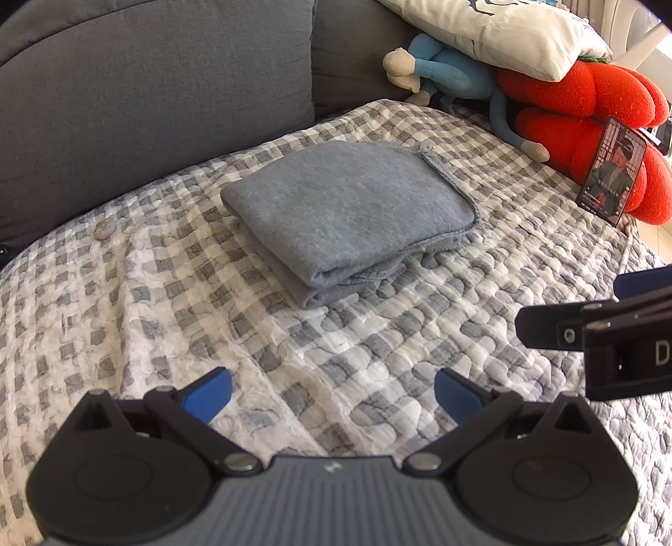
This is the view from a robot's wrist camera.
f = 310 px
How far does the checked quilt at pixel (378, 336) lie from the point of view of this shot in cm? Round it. 20
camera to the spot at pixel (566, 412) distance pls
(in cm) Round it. 7
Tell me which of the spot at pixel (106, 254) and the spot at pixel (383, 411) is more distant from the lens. spot at pixel (106, 254)
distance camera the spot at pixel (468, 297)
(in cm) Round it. 22
